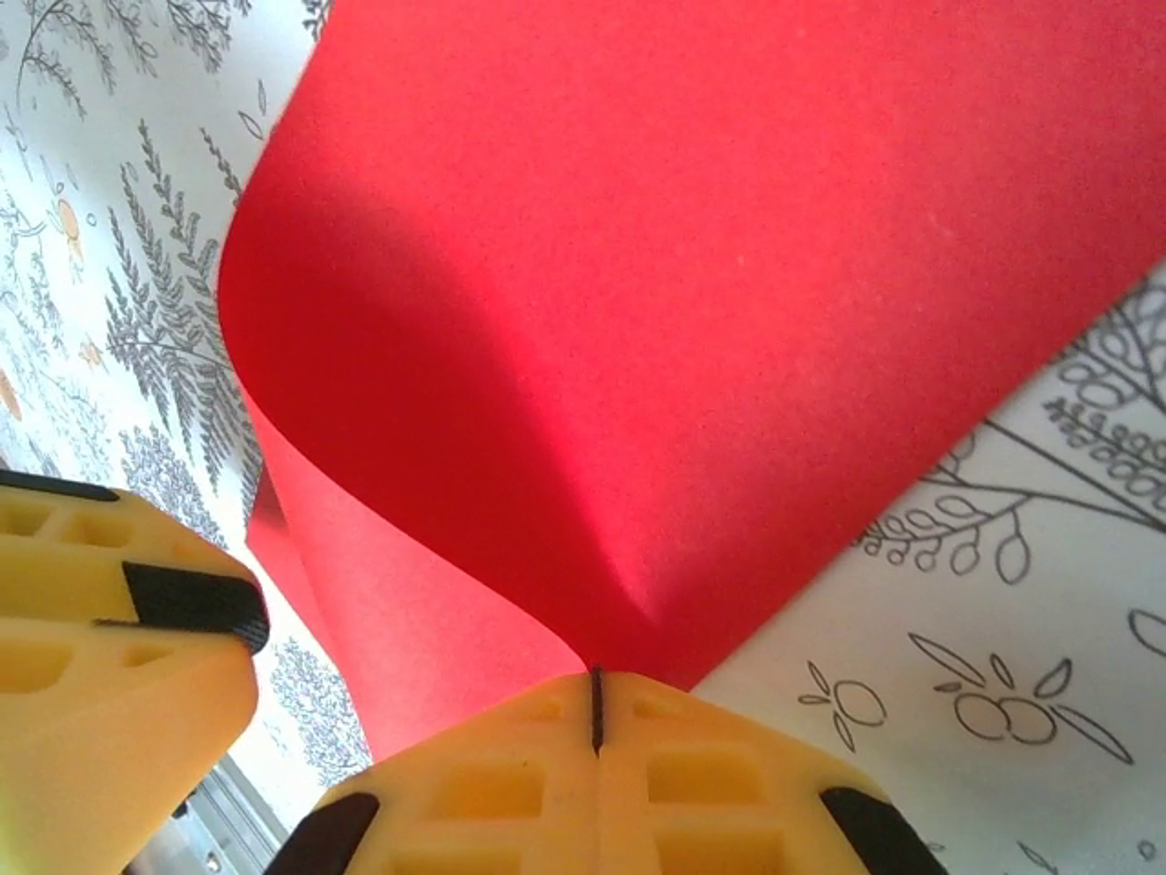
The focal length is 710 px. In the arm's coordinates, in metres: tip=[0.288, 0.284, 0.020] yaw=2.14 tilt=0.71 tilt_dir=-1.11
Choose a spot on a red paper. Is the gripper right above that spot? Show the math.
Red paper: pixel (616, 296)
Where the gripper would land: (645, 666)
Gap right in the image: about -0.002 m
Gap up in the image: about 0.053 m
Image right, in the arm's axes = (cos(yaw), sin(yaw)) = (cos(2.14), sin(2.14)) = (-0.539, 0.842)
Image up, in the arm's axes = (-sin(yaw), cos(yaw)) = (-0.842, -0.539)
Move = gap right * image right + gap up * image up = -0.002 * (-0.539, 0.842) + 0.053 * (-0.842, -0.539) = (-0.044, -0.030) m
Target = tip + move = (0.288, 0.284) + (-0.044, -0.030) = (0.244, 0.254) m
Length of the move = sqrt((-0.044)^2 + (-0.030)^2) = 0.053 m
Lined up (within 0.02 m)? 0.053 >= 0.02, so no
